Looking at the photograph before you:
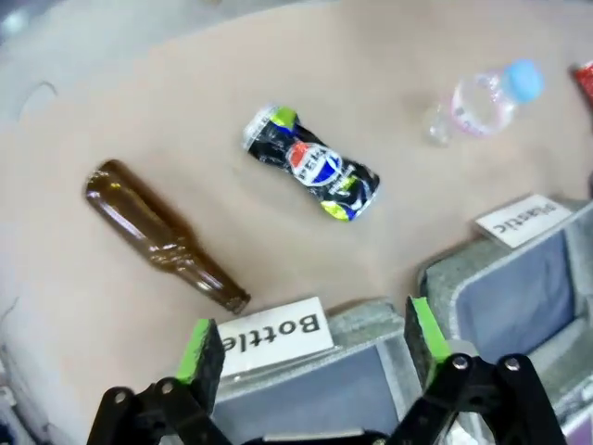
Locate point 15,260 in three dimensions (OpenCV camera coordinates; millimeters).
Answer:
(-350, 42, 312)

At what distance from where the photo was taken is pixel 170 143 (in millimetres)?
326

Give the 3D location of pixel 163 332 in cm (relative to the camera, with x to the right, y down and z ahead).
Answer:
(-14.6, 11.5, 33.7)

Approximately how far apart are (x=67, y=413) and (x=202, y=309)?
27.4 centimetres

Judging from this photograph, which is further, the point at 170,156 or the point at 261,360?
the point at 170,156

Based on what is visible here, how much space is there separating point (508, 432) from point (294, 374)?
219 mm

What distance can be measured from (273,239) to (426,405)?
0.276m

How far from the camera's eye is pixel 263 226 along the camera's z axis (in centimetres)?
34.2

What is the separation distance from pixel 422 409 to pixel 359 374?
1.034 feet

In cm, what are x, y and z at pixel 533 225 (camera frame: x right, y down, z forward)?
(26.4, -0.2, 30.9)

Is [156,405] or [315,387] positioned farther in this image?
[315,387]

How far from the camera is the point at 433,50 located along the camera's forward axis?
0.348 metres

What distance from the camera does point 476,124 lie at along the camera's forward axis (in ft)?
0.829

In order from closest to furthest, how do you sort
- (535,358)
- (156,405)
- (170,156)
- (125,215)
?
1. (156,405)
2. (125,215)
3. (170,156)
4. (535,358)

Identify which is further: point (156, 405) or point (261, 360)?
point (261, 360)

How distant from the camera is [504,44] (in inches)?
14.08

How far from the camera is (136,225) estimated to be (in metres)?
0.280

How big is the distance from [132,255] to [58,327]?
0.482 feet

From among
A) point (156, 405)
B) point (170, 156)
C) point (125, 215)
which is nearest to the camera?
point (156, 405)

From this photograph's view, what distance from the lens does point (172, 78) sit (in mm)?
322

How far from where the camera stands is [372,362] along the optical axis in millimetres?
362

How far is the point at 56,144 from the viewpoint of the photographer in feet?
1.018

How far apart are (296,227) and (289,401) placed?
204mm
